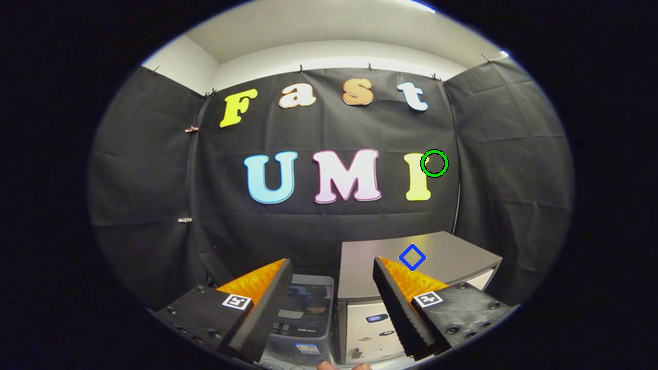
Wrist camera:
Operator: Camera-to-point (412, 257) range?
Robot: 14.0 in
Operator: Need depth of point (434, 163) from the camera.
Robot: 34.2 in
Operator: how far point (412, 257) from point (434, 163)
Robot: 29.9 in
